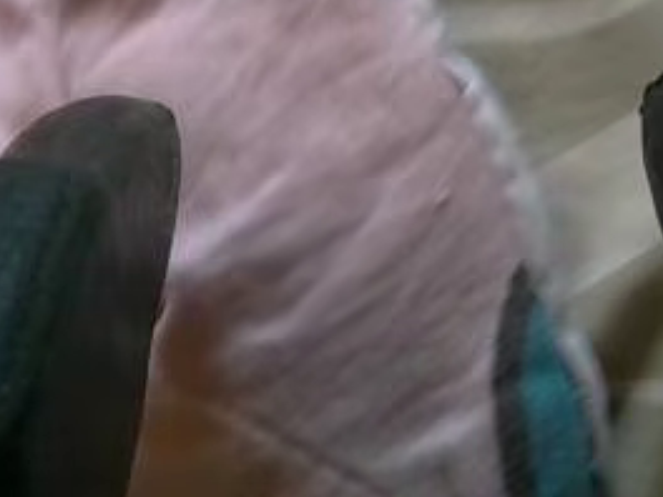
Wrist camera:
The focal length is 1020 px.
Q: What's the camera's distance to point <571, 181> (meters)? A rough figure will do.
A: 0.13
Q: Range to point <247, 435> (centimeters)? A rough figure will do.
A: 12
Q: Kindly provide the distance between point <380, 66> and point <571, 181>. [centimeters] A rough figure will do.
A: 3
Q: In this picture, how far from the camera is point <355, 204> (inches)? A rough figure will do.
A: 5
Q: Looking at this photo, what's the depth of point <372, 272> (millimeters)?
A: 117
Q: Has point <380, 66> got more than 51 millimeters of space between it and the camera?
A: Yes.
